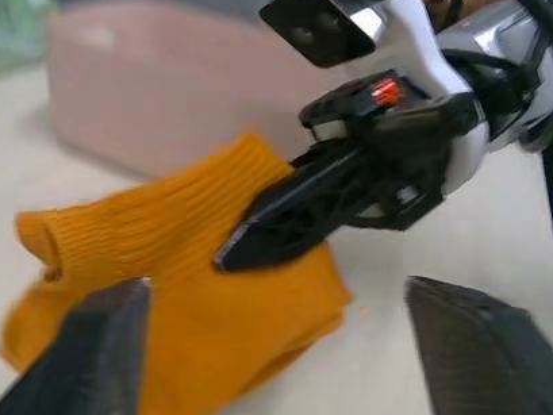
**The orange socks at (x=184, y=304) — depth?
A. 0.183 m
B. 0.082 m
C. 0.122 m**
A.

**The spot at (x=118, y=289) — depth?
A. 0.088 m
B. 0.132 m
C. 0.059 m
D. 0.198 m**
A.

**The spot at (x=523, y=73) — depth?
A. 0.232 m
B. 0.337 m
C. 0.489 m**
A.

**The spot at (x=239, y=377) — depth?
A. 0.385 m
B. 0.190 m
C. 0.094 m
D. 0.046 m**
B.

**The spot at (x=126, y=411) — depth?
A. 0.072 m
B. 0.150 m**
A.

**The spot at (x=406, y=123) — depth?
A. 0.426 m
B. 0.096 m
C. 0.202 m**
C.

